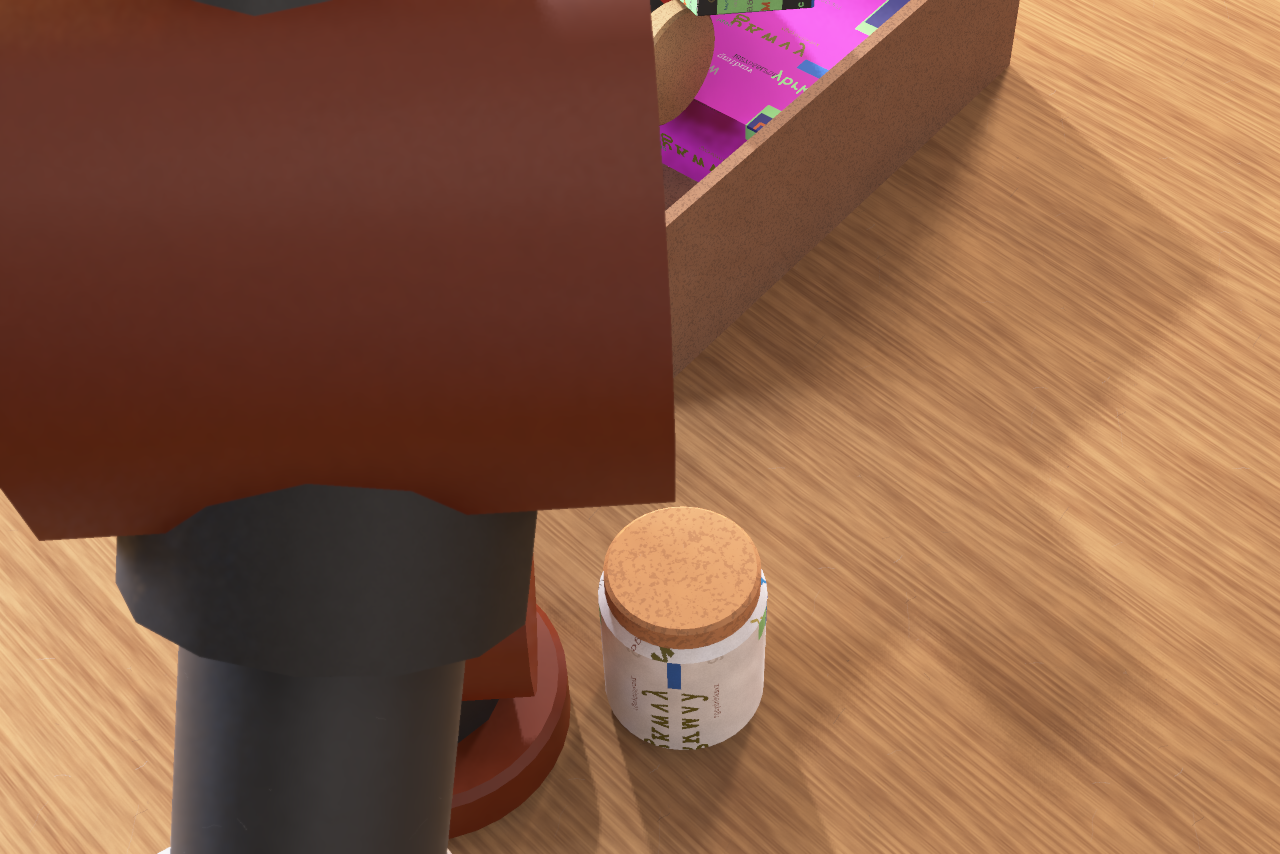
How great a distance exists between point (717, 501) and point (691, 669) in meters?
0.17

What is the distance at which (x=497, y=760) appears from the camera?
844mm

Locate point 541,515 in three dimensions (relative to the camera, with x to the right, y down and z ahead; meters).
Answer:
(-0.052, 0.047, 0.978)

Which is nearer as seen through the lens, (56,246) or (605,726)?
(56,246)

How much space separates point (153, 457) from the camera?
1.013 feet

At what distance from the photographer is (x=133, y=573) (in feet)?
1.12

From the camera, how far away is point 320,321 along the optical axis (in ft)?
0.97

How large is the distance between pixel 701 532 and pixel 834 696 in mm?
123

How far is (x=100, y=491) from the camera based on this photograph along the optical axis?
12.42 inches

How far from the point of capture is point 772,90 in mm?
1089

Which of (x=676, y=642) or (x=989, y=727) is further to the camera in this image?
(x=989, y=727)

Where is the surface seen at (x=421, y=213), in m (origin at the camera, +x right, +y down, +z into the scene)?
(-0.035, -0.034, 0.294)

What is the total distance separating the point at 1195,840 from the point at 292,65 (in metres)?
0.68

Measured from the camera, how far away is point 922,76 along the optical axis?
1106mm

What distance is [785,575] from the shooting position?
0.95 m

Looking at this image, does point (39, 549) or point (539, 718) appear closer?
point (539, 718)

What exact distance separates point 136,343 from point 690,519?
0.56 m
